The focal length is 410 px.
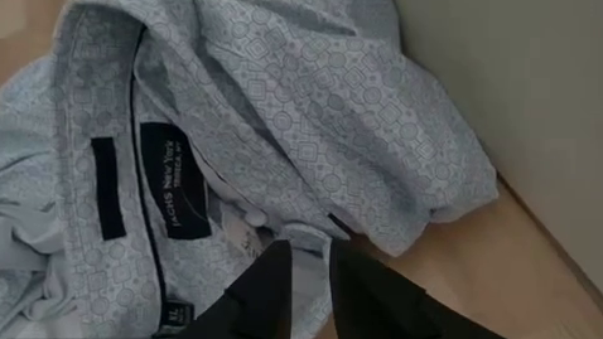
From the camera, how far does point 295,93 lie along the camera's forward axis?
7.23 inches

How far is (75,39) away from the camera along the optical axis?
6.84 inches

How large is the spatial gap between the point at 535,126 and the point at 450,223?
6.9 cm

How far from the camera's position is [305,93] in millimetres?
183

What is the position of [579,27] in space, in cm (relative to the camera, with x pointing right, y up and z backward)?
(10.8, 5.5, -16.9)

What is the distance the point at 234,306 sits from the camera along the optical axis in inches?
2.63

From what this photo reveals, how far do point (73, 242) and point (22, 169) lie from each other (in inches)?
4.19

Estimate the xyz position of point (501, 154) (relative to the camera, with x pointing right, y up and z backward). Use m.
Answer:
(0.115, 0.008, -0.245)

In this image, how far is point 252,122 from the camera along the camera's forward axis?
0.608ft

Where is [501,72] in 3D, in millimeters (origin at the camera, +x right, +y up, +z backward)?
(102, 50, -219)

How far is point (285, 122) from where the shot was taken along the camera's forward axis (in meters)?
0.18

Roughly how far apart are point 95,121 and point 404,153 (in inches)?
5.79

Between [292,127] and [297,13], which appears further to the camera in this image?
[297,13]

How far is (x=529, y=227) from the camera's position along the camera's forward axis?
0.788 ft

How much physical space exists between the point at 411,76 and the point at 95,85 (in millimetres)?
152

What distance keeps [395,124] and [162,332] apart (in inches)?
5.80

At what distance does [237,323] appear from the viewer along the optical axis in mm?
61

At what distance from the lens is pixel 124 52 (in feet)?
0.63

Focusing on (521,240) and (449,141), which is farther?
(521,240)

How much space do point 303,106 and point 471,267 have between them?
0.434ft
